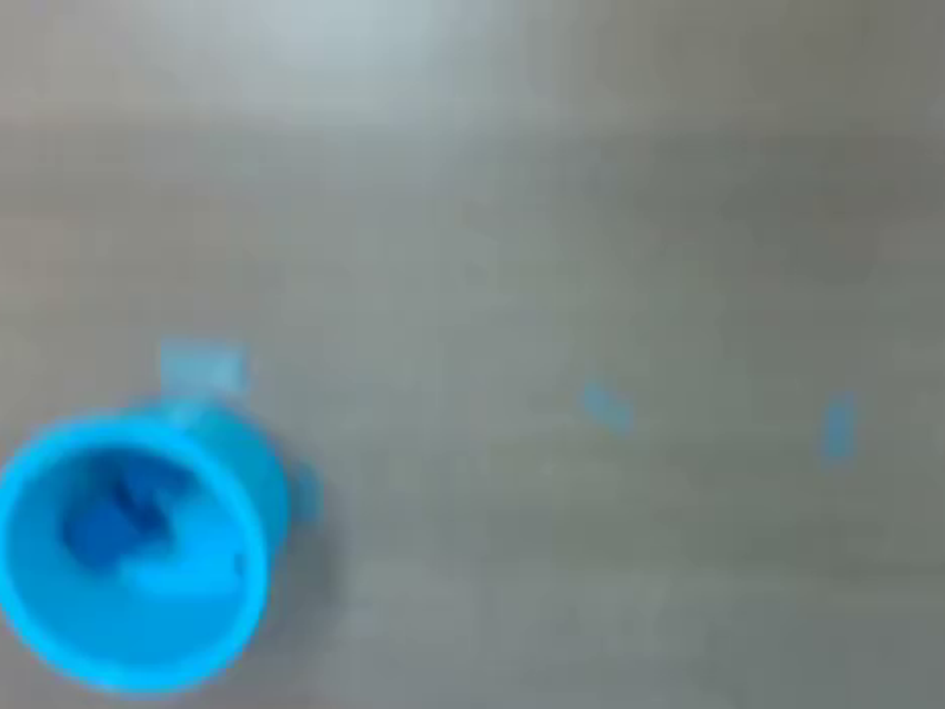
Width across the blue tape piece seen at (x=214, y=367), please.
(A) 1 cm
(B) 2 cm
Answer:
(B)
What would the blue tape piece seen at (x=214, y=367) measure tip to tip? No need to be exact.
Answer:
3 cm
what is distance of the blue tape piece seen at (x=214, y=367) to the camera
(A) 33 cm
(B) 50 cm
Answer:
(B)
